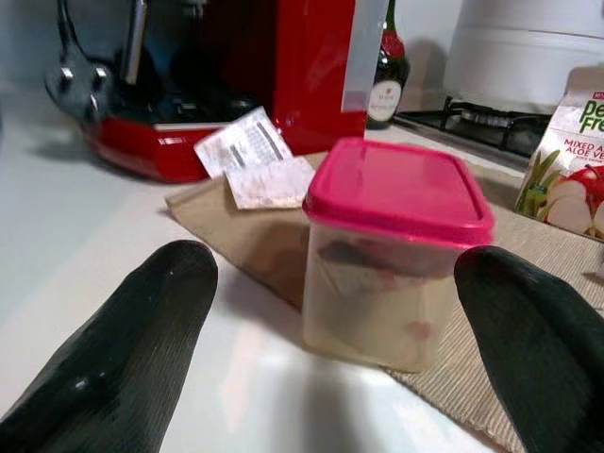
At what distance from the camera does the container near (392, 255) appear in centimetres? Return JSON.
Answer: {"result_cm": 13.1}
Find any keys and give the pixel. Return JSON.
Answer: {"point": null}
